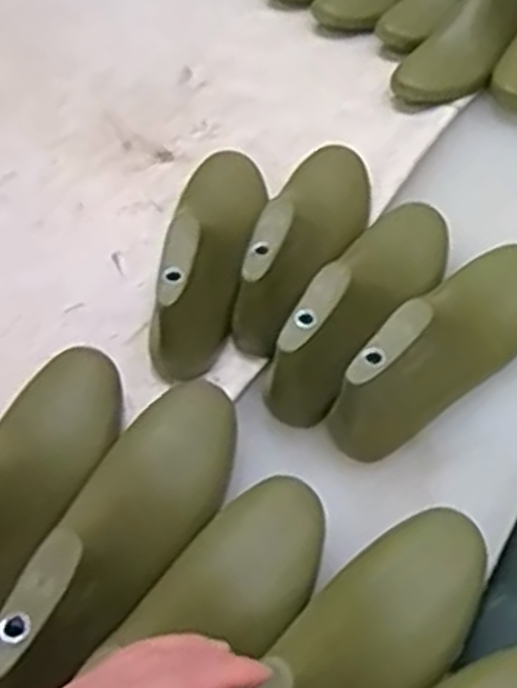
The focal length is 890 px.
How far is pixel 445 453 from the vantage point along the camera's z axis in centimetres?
67.0

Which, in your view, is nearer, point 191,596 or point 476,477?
point 191,596

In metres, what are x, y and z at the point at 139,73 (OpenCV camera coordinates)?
(-0.133, -0.306, 1.000)

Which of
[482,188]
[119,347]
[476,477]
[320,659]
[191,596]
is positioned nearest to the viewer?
[320,659]

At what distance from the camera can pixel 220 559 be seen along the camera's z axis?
1.909 feet

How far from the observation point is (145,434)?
623 mm

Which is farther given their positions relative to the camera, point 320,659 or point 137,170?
point 137,170

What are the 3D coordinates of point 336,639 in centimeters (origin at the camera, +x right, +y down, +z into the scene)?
(4.6, 17.0, 52.2)

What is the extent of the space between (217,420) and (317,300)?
0.11m

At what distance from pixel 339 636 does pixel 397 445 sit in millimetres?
179

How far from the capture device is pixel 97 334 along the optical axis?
2.470 ft

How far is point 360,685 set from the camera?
0.51m

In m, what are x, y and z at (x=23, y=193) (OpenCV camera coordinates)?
(-0.227, -0.149, 0.884)

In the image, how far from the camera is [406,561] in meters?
0.56

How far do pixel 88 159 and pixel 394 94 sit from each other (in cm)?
33.8

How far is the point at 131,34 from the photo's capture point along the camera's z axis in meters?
1.07

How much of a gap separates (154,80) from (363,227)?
13.69 inches

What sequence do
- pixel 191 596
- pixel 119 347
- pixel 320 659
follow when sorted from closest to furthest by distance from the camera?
pixel 320 659 < pixel 191 596 < pixel 119 347

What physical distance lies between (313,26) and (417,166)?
1.030 feet

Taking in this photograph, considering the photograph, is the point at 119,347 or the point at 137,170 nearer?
the point at 119,347

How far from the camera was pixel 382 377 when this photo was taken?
24.18 inches

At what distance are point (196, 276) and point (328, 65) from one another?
1.458 ft

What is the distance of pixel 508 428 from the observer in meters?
0.68
